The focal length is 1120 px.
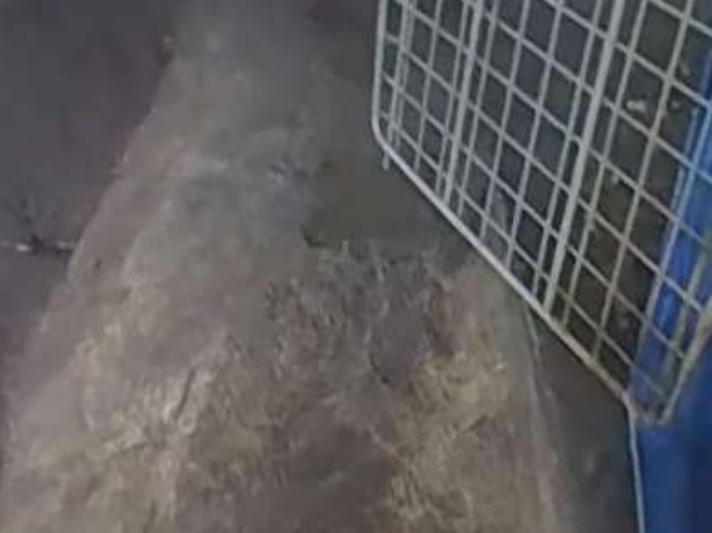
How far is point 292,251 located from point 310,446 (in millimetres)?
189

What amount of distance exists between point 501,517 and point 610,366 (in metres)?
0.147

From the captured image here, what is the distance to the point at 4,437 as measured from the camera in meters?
0.907

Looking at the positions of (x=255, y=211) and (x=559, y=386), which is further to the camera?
(x=255, y=211)

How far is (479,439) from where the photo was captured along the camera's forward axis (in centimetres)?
81.0

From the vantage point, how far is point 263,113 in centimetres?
118.1

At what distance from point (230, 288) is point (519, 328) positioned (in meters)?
0.246

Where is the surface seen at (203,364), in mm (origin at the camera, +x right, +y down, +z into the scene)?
(-122, 78, 883)

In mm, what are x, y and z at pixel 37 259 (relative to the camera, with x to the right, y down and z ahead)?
(-315, -7, 1088)

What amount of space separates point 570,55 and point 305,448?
0.342 metres

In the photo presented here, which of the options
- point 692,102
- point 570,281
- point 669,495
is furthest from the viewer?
point 570,281

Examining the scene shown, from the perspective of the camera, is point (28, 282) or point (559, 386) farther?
point (28, 282)

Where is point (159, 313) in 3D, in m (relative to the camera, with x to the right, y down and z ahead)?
(-0.169, 0.041, 0.948)

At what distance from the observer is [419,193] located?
91.1 centimetres

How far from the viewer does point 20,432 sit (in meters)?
0.900

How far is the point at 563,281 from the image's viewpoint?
2.394 feet

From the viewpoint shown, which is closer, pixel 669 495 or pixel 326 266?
pixel 669 495

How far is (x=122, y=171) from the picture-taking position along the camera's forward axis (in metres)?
1.282

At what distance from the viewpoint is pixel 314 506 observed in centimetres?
79.5

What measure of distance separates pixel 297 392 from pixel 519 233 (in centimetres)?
21.1

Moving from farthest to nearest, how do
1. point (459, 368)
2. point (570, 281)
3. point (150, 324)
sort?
point (150, 324) > point (459, 368) > point (570, 281)

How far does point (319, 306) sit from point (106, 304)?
216mm

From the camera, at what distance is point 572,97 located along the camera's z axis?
68.4 cm
